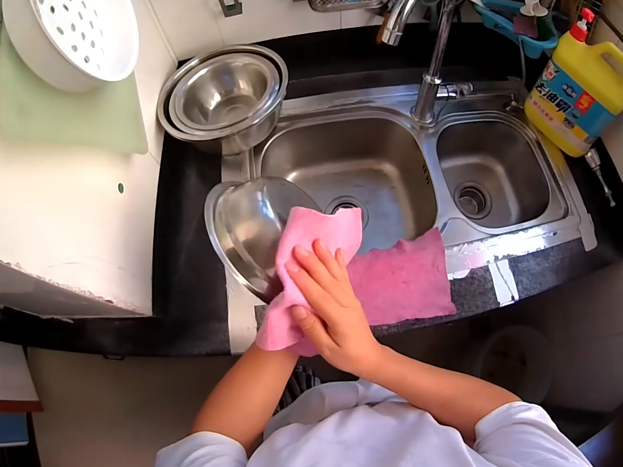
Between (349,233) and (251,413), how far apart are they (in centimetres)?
24.5

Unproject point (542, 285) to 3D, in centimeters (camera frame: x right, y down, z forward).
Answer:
(44.9, 11.1, 53.5)

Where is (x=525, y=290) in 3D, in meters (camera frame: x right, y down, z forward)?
(0.404, 0.117, 0.535)

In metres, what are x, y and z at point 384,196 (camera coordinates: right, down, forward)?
(0.187, -0.094, 0.839)

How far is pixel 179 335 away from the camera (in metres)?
0.54

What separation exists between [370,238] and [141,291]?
0.52m

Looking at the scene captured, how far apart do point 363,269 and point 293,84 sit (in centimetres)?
46.7

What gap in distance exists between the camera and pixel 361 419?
0.34m

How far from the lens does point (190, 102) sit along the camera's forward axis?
2.077 ft

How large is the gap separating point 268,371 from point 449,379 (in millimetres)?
211

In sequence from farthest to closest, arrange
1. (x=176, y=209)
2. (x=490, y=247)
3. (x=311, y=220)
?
1. (x=176, y=209)
2. (x=490, y=247)
3. (x=311, y=220)

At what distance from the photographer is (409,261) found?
1.872 feet

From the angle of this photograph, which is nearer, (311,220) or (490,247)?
(311,220)

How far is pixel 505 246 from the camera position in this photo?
1.861 feet

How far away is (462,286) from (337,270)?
1.055ft

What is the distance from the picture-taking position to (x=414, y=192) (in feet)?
2.46

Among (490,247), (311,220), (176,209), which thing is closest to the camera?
(311,220)

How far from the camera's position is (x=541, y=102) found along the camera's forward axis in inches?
22.84

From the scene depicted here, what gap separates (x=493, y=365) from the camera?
103.8 centimetres

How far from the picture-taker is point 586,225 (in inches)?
21.93

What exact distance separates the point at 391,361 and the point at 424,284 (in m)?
0.24
